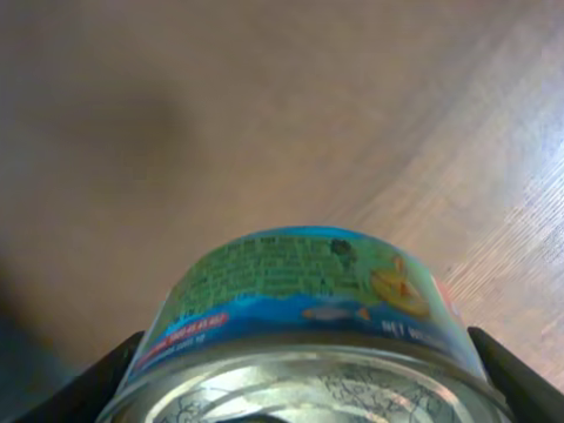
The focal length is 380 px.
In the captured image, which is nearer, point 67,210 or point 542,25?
point 542,25

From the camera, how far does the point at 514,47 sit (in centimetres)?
20.1

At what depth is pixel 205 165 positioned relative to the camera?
26.7 centimetres

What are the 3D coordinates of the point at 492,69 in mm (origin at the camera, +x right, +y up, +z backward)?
(120, 81, -207)

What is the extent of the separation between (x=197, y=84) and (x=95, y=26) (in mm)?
75

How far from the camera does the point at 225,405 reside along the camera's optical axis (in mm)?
68

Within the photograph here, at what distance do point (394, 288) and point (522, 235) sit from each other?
21.6 centimetres

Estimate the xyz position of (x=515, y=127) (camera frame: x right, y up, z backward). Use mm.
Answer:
(138, 50, -214)

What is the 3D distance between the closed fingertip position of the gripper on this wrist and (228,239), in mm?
195

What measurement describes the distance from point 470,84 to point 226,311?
0.698ft

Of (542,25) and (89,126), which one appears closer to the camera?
(542,25)

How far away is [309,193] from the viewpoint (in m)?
0.26

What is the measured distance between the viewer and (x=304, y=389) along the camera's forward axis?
0.06 meters

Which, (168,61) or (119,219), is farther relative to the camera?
(119,219)

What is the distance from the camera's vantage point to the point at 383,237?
256mm

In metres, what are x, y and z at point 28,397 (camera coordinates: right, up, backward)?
(-0.223, -0.165, -0.353)

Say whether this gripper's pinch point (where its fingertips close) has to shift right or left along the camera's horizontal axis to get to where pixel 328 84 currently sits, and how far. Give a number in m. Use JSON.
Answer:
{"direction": "right", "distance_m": 0.021}

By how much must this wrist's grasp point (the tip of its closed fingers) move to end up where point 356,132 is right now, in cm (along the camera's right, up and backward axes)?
(4.0, 8.4, -14.2)

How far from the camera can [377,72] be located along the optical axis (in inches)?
8.73

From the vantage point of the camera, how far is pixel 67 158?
0.29 m

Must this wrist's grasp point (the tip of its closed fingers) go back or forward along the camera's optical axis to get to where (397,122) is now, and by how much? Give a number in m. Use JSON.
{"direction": "forward", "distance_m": 0.134}

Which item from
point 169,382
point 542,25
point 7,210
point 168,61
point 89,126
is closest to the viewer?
point 169,382

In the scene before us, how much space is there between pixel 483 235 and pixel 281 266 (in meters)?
0.22

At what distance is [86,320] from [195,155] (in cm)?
18.8

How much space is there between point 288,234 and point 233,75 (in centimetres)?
19.3

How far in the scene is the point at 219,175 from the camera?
10.54 inches

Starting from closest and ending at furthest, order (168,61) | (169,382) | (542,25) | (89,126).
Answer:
(169,382), (542,25), (168,61), (89,126)
